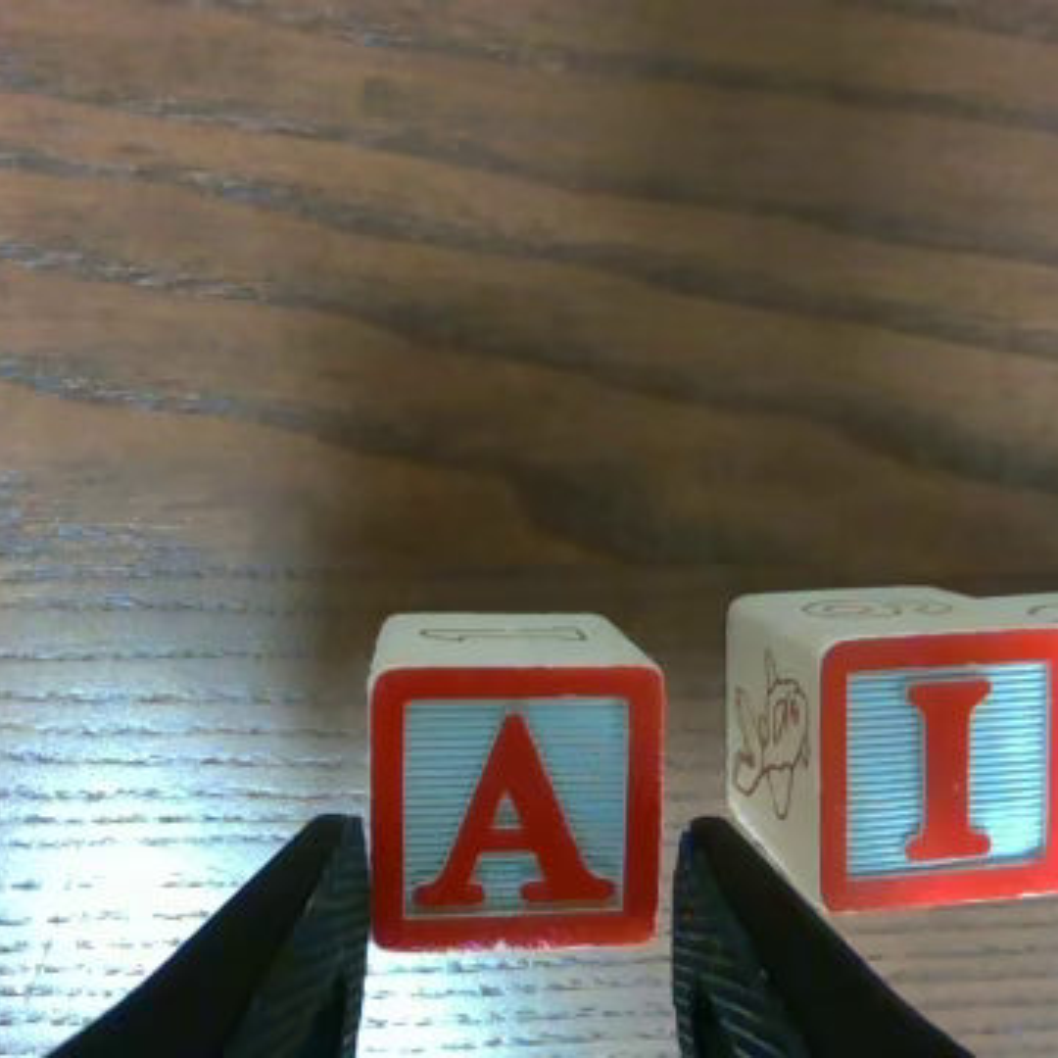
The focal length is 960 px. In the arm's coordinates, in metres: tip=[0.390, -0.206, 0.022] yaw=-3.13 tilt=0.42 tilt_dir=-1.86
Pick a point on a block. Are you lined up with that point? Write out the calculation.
Block: pixel (515, 695)
Where the gripper would land: (504, 866)
Gap right in the image: about 0.001 m
Gap up in the image: about 0.018 m
Image right, in the arm's axes = (cos(yaw), sin(yaw)) = (cos(-3.13), sin(-3.13)) = (-1.000, -0.012)
Image up, in the arm's axes = (-sin(yaw), cos(yaw)) = (0.012, -1.000)
Move = gap right * image right + gap up * image up = 0.001 * (-1.000, -0.012) + 0.018 * (0.012, -1.000) = (-0.001, -0.018) m
New position = tip + move = (0.390, -0.206) + (-0.001, -0.018) = (0.389, -0.224) m
Length of the move = sqrt((-0.001)^2 + (-0.018)^2) = 0.018 m
Lined up (within 0.02 m)? 0.018 < 0.02, so yes
